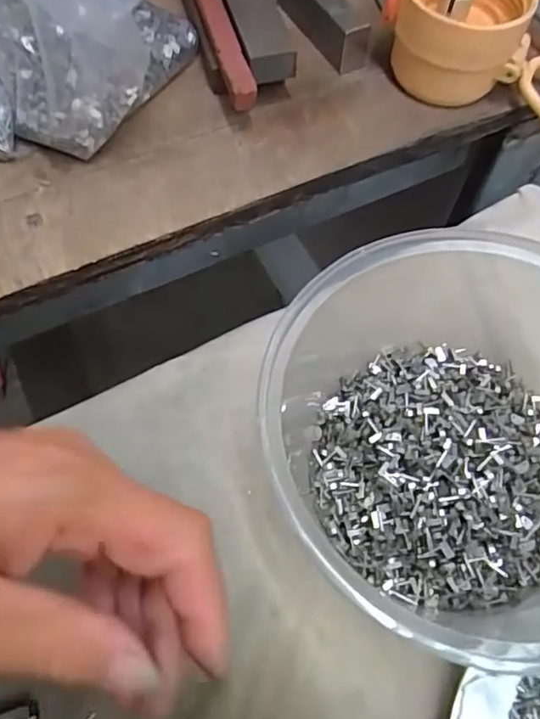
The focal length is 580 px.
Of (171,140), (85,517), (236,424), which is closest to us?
(85,517)

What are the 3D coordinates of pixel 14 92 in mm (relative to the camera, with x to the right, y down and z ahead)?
(-121, -126, 275)

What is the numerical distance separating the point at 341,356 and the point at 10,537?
149 mm

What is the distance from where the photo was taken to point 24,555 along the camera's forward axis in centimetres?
14.5

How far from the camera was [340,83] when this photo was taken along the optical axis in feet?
1.028

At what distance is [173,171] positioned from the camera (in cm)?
28.0

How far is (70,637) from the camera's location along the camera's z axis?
0.153m

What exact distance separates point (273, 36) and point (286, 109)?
5.7 centimetres

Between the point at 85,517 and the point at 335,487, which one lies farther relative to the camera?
the point at 335,487

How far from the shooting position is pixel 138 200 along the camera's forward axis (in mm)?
270

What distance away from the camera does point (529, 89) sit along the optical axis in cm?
29.3

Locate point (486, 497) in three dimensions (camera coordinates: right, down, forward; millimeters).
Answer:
(81, 51, 216)

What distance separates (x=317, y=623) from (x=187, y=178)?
0.201 metres

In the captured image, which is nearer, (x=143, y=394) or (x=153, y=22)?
(x=143, y=394)

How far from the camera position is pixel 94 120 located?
0.875 feet

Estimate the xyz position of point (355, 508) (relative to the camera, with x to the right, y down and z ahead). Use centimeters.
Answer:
(3.4, 5.9, 23.0)

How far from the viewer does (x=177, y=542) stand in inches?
5.94

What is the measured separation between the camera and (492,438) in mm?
224

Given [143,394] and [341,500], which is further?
[143,394]

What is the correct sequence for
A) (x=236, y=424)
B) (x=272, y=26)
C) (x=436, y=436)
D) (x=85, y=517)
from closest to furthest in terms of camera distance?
(x=85, y=517), (x=436, y=436), (x=236, y=424), (x=272, y=26)

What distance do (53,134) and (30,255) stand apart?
57mm

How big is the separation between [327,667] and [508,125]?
0.919 ft

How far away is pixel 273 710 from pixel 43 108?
0.879 ft
